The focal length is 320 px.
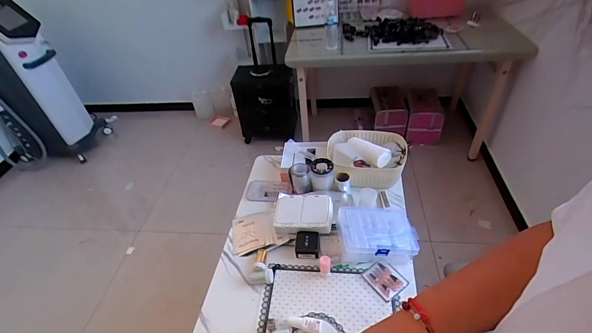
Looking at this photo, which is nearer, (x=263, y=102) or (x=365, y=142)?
(x=365, y=142)

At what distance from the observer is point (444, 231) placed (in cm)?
165.3

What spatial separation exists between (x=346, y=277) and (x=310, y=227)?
0.447ft

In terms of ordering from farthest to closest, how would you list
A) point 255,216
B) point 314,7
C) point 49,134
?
1. point 49,134
2. point 314,7
3. point 255,216

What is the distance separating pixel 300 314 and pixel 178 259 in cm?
108.7

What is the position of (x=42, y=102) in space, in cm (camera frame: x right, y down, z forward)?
(-164.3, -41.2, 207.7)

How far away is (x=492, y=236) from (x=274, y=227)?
128.4 cm

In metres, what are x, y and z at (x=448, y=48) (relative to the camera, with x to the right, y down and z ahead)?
(0.713, -0.550, 1.499)

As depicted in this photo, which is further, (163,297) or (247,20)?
(247,20)

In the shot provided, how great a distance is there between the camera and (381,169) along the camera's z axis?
82.1 cm

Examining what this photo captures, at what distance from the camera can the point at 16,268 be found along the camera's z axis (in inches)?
70.77

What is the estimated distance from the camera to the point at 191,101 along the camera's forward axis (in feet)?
8.65

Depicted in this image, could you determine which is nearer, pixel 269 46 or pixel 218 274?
pixel 218 274

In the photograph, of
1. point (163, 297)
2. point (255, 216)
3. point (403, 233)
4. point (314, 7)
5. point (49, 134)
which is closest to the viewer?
point (403, 233)

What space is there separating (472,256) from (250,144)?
1.53 m

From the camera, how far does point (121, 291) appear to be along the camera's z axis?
4.680 ft

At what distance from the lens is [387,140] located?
90.2 cm

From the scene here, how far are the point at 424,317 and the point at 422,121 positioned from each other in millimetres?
1744

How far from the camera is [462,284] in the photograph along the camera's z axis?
405mm

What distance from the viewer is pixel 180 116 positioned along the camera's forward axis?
2.64m

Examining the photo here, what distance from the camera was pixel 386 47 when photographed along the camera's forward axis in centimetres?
154.8

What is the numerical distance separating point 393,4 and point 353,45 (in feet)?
0.97

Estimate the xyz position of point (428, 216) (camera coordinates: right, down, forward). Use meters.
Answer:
(0.713, 0.271, 1.730)
